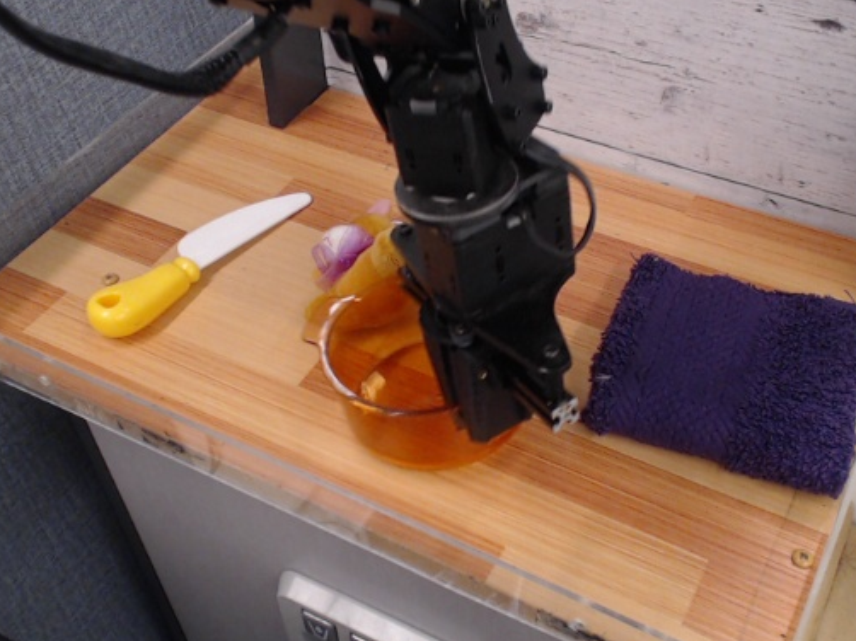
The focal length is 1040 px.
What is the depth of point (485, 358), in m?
0.352
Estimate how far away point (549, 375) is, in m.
0.331
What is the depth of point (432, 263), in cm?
35.0
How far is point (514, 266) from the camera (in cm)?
34.6
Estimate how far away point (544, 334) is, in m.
0.336
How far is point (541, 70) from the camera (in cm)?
32.5
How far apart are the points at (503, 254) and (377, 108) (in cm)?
6.3
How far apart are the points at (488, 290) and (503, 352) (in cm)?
2.4
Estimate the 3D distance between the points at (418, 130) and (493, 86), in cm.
2.9
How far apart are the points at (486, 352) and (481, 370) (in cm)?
0.7
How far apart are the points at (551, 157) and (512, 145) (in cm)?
2.9
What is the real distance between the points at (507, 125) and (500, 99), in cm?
1.0
